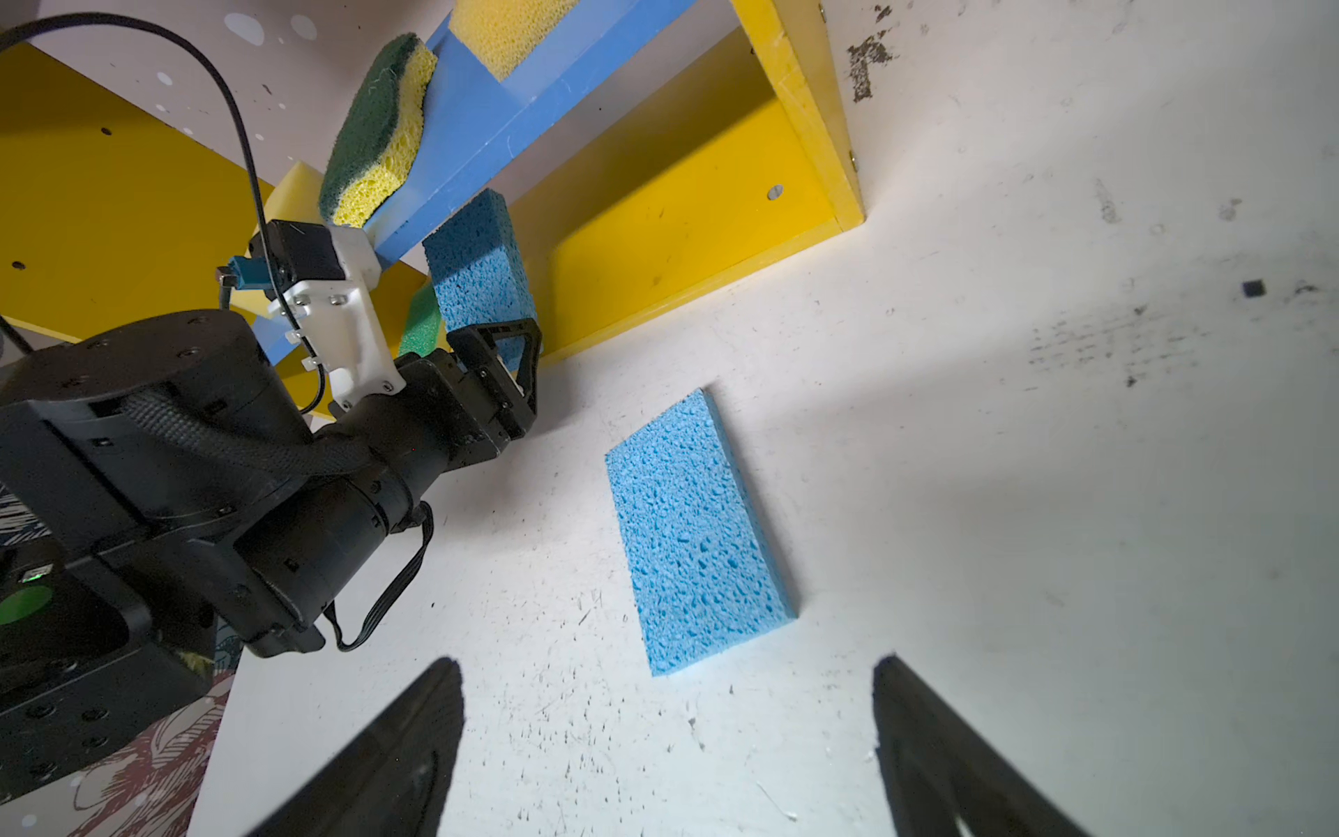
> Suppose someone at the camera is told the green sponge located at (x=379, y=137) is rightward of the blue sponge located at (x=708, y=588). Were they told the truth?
no
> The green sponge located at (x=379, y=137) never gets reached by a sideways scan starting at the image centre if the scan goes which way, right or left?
right
